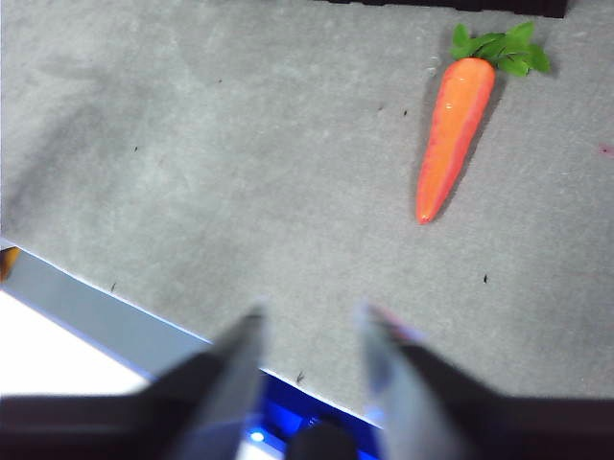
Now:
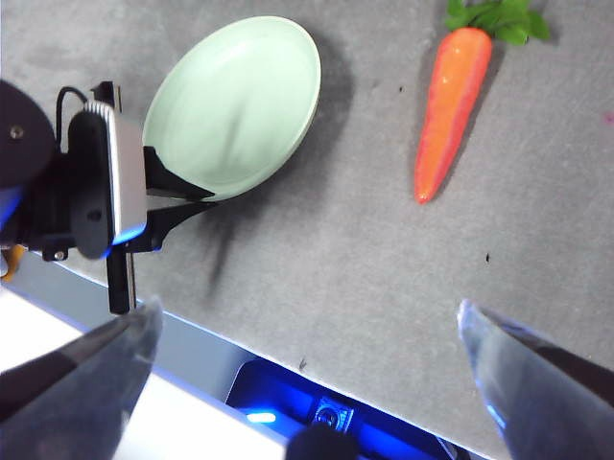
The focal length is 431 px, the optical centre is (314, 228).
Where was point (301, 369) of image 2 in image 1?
[299, 382]
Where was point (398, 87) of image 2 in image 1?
[403, 111]
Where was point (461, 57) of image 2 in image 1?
[465, 86]
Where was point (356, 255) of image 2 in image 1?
[357, 271]
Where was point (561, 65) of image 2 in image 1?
[560, 97]
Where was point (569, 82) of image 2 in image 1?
[567, 114]
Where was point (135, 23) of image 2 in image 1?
[149, 37]
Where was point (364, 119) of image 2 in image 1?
[368, 140]
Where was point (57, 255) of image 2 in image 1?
moved
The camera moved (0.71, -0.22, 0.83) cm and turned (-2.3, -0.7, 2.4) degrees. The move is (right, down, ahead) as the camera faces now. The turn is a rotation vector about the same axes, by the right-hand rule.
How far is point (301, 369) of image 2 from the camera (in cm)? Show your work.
Same point in image 1: (299, 382)
Lens distortion: small
With the camera's turn undone = (299, 382) rotated by (2.3, 0.7, -2.4) degrees = (310, 363)
Disparity in x = 310 − 301 = 9 px, too small to triangulate
Depth ≈ 34.3 cm
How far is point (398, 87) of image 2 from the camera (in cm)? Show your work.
Same point in image 1: (403, 111)
Lens distortion: small
With the camera's turn undone = (403, 111) rotated by (2.3, 0.7, -2.4) degrees = (404, 88)
Disparity in x = 404 − 398 = 6 px, too small to triangulate
Depth ≈ 38.1 cm
